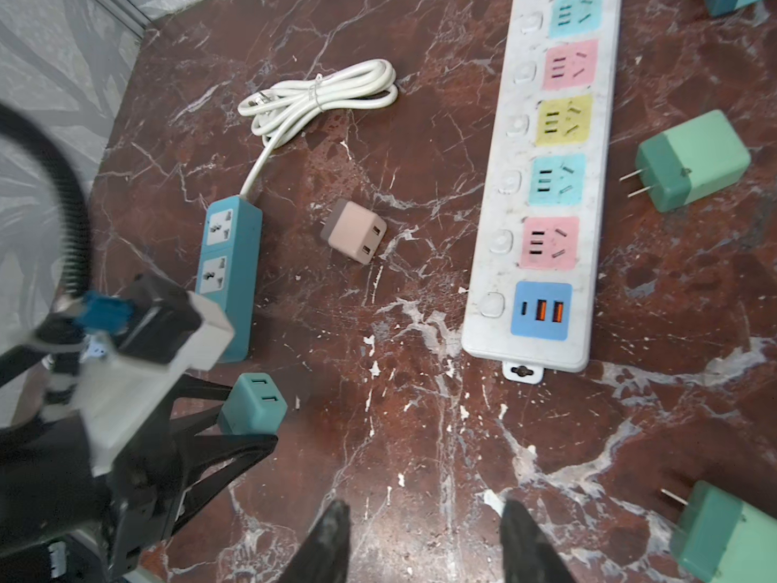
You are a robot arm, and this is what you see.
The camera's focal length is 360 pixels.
Which side of the green plug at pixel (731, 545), left or right as the camera sees it, would you poke so that it slides closer to the blue power strip at pixel (232, 231)?
right
If the green plug stays put and the white power strip at pixel (528, 317) is nudged so they touch, which way is the white power strip at pixel (528, 317) nudged, left or right, as the camera sees it?
right
Would the camera flash's light be weaker by the time it reached the blue power strip at pixel (232, 231) than at the white power strip at pixel (528, 317)?
yes
Counting the white power strip at pixel (528, 317) and the blue power strip at pixel (232, 231), how many lie further left in the image than the blue power strip at pixel (232, 231): none or one?
none
First claim: the blue power strip at pixel (232, 231) is not nearer the camera than the green plug. Second claim: the green plug is not nearer the camera than the blue power strip at pixel (232, 231). Which is accurate, the first claim or the second claim?
the first claim
Cutting away the image from the bottom up, is the blue power strip at pixel (232, 231) gone before the green plug?
no
